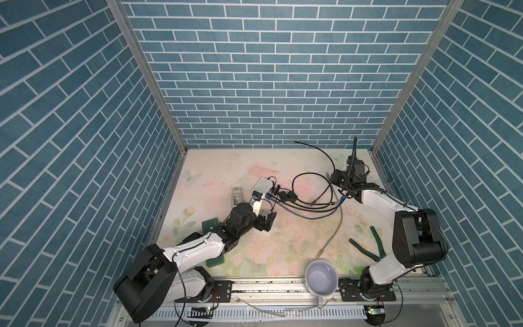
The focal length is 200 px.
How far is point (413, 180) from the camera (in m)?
0.940
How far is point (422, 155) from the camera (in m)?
0.887
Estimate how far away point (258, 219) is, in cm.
75.9
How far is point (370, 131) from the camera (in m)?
1.189
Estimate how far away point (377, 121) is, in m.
1.134
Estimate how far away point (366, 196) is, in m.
0.657
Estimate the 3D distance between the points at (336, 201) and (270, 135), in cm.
52.6
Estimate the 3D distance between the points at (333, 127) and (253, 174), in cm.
53.2
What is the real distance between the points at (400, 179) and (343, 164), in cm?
29.1
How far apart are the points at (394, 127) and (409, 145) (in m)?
0.171
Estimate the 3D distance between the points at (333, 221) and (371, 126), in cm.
61.3
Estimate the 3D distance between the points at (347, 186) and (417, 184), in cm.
44.3
